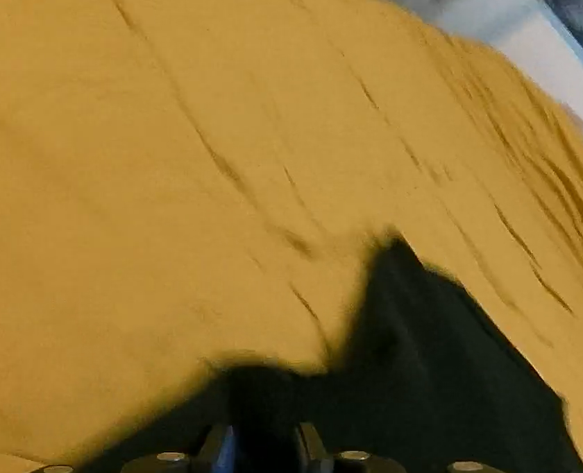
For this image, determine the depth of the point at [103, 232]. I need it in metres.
0.180 m
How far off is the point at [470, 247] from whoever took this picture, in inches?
21.1 in
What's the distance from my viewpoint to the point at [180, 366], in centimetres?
17.5 cm
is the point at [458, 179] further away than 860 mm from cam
No
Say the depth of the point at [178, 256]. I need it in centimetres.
20.5 cm
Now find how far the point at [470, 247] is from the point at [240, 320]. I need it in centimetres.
38.8 cm
